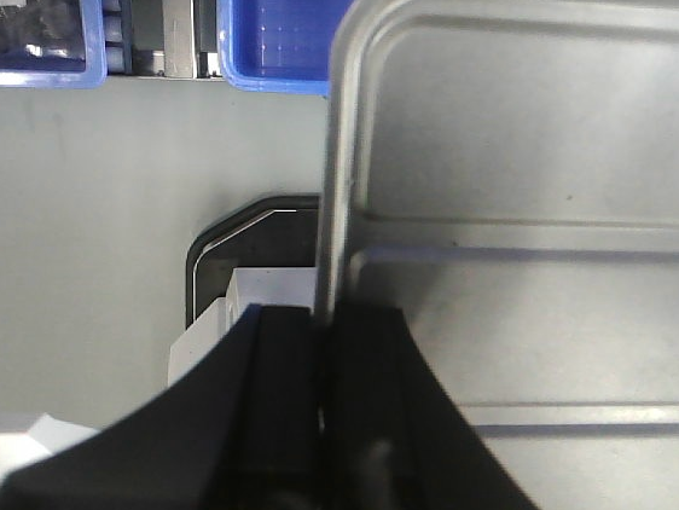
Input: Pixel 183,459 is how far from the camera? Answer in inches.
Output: 3 inches
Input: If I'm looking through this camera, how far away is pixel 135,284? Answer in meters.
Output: 1.02 meters
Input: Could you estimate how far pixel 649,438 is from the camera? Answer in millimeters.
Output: 157 millimeters
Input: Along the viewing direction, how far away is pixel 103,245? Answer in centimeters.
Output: 97 centimeters
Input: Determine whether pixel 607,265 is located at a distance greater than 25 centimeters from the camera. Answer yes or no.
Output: No
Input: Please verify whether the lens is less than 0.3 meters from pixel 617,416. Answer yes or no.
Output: Yes
